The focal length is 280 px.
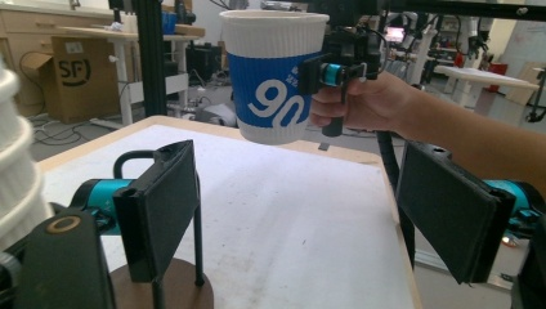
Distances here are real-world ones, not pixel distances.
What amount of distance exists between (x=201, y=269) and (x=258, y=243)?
8.8 centimetres

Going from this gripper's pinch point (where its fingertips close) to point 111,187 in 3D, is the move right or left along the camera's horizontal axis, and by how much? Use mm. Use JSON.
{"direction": "left", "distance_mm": 56}

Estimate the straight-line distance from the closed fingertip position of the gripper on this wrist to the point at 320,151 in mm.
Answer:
491

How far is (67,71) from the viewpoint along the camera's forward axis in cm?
215.9

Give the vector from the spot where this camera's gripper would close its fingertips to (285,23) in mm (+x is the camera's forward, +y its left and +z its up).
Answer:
(57, 2, 87)

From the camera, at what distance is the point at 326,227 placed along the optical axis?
361 mm

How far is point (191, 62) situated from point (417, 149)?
3998 millimetres

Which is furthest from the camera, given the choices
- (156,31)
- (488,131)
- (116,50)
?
(116,50)

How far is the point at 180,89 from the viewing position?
8.464 feet

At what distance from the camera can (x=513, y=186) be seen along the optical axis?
7.6 centimetres

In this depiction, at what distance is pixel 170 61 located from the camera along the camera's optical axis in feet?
9.114

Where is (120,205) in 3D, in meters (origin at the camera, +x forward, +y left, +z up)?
(0.067, 0.037, -0.012)

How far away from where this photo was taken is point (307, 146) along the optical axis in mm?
615

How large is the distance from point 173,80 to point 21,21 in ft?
3.828

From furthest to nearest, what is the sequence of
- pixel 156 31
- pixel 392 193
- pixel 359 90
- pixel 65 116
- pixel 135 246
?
1. pixel 65 116
2. pixel 156 31
3. pixel 392 193
4. pixel 359 90
5. pixel 135 246

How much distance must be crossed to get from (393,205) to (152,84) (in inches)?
49.86

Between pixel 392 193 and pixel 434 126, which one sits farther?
pixel 392 193

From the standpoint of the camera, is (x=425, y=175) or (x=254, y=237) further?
(x=254, y=237)

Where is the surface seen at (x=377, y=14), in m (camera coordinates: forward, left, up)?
(0.243, -0.092, 0.122)

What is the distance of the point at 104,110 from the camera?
2474mm

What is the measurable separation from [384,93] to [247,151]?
0.318 m

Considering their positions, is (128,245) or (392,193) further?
(392,193)

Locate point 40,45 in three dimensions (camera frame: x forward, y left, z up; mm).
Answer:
(2293, 1923, 900)

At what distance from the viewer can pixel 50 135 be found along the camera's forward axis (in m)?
2.016

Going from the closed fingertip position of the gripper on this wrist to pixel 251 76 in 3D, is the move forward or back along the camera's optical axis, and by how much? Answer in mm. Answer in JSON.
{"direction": "forward", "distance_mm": 77}

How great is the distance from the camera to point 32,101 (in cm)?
227.5

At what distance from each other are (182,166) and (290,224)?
287 millimetres
